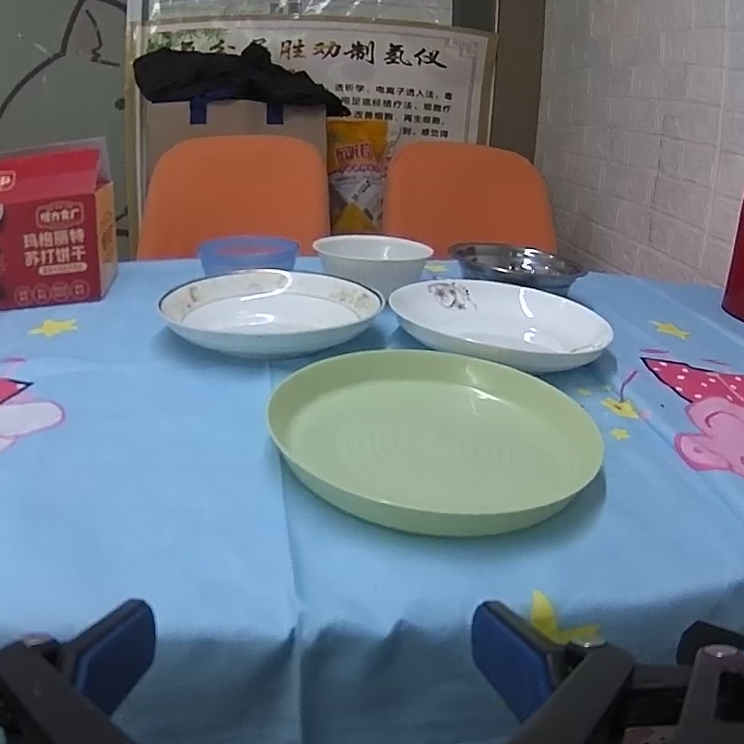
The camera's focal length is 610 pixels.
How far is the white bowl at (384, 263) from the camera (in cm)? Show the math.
Real size: about 9.5 cm
Edge pixels: (318, 255), (421, 273)
Size in the image = sqrt((421 - 318)^2 + (273 - 255)^2) = 105 px
Distance = focal length * real size / size in the image = 610 * 9.5 / 105 = 55.2 cm
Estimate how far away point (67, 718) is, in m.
0.071
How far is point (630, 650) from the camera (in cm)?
22.7
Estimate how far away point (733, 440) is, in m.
0.350
